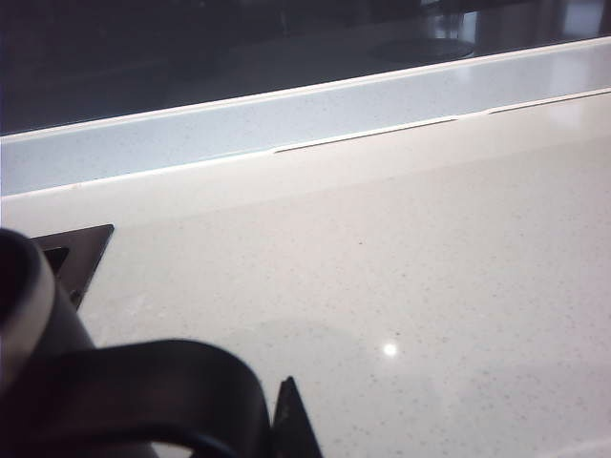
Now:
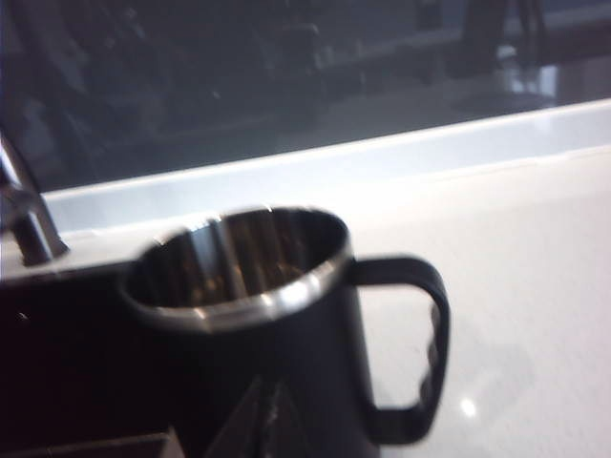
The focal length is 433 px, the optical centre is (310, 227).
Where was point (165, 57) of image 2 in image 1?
out of view
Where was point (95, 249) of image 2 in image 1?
out of view
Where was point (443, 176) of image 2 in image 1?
[357, 136]
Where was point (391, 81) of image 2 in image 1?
[295, 20]
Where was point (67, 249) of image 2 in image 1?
out of view
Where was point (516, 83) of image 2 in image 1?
[439, 29]
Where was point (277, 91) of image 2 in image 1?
[152, 27]
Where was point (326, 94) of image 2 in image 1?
[215, 34]
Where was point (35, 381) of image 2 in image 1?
out of view
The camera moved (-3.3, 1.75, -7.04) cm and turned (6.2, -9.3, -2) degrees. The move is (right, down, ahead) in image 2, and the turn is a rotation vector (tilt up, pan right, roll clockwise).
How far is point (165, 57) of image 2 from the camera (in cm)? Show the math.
In image 1: out of view, so can't triangulate
Estimated depth ≈ 49.2 cm
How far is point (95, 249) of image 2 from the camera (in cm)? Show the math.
In image 1: out of view, so can't triangulate
Estimated depth ≈ 49.2 cm
